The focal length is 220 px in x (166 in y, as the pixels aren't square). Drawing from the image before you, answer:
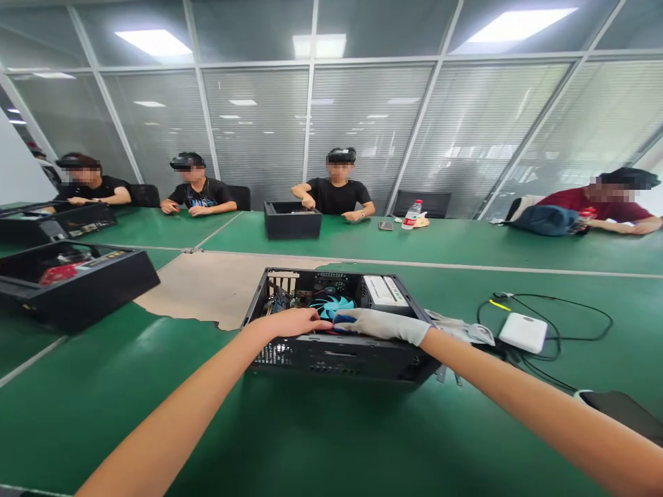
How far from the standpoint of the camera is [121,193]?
145.3 centimetres

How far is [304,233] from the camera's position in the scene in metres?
1.173

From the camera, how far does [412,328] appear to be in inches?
14.68

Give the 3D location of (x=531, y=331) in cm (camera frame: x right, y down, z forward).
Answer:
(51.3, 29.5, 68.5)

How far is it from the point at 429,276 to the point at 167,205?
1755 mm

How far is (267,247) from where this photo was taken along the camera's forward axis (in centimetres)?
108.9

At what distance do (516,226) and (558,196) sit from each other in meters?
1.093

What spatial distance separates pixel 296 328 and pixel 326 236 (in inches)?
36.45

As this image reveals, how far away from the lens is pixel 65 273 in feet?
1.707

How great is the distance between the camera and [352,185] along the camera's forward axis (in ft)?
5.530

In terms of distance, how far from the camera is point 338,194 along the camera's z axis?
5.492ft

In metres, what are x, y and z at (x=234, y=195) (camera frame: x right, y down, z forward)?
(-0.837, -0.605, 1.768)

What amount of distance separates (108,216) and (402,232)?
1.862 meters

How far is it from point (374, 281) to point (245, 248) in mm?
721

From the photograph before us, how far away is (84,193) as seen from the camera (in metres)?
1.450

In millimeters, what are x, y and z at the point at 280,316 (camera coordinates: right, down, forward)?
(-92, 163, 373)

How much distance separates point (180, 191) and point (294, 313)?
197.8 cm

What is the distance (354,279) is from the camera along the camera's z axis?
61.4 cm
